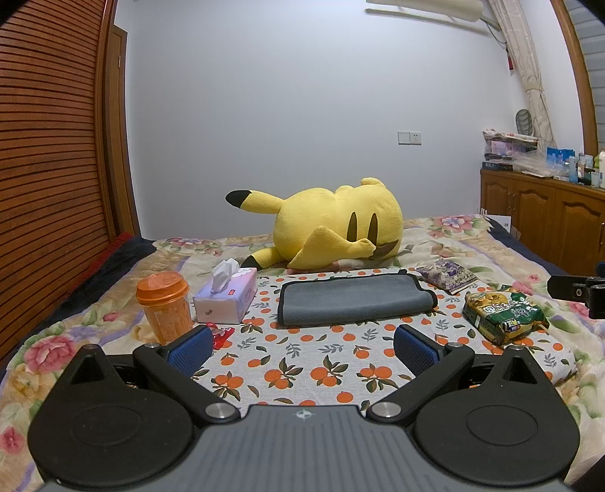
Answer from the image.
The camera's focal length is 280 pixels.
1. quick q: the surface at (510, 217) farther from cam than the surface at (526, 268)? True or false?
True.
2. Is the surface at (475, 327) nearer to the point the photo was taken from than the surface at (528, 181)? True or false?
True.
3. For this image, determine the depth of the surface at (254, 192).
The depth is 2.6 feet.
